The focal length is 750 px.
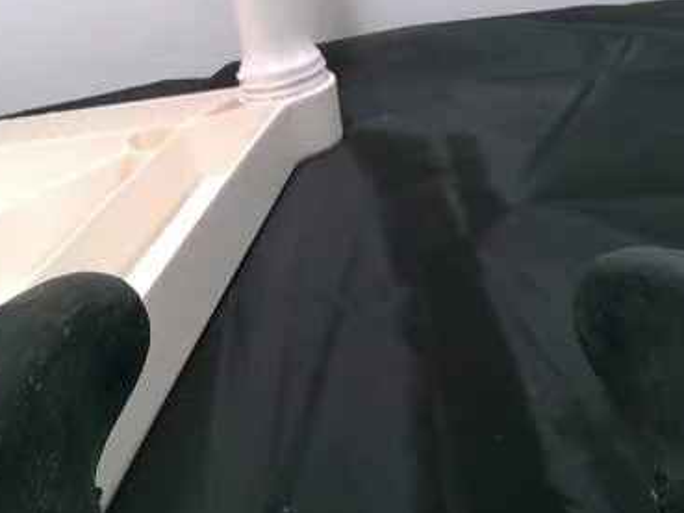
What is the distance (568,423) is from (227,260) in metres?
0.13

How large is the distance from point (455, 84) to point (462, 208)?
151mm

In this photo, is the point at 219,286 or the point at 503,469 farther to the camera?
the point at 219,286

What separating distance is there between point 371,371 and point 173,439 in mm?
57

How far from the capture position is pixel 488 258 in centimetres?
25.5

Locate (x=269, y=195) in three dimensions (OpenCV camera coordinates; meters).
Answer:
(-0.031, -0.026, 0.318)

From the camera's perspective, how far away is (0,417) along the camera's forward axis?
2.60 inches

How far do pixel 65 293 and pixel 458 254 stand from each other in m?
0.19

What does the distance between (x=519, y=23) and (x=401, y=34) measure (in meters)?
0.08

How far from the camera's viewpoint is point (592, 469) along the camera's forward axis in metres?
0.17

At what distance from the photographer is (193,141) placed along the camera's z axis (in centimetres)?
35.8

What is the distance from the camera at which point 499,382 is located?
0.656ft

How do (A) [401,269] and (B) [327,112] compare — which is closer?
(A) [401,269]

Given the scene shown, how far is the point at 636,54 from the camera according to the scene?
399 mm

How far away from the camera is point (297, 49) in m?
0.36

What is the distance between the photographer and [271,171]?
324 millimetres

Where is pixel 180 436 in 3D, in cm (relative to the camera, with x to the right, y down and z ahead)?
(-4.4, 4.8, 20.4)

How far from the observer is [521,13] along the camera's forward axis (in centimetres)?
48.5

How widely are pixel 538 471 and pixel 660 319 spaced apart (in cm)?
9.5

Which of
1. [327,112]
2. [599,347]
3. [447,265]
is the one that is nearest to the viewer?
[599,347]

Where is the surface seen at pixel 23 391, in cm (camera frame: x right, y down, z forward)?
(-3.0, 1.3, 6.9)

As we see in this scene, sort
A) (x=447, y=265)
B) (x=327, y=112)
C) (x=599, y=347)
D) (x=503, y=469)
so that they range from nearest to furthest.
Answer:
(x=599, y=347)
(x=503, y=469)
(x=447, y=265)
(x=327, y=112)

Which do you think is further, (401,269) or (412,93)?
(412,93)
